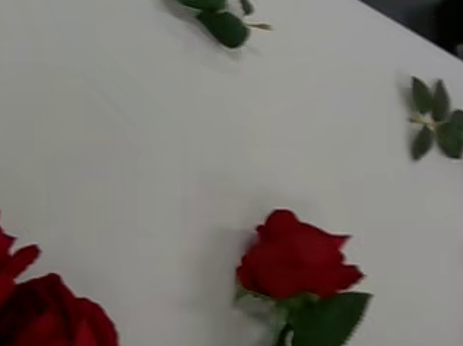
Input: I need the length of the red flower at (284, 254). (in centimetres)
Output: around 7.5 cm
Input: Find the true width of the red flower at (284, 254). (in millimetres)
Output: About 53 mm, judging by the image.
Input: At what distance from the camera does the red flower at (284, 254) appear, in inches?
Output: Depth: 16.0 in.
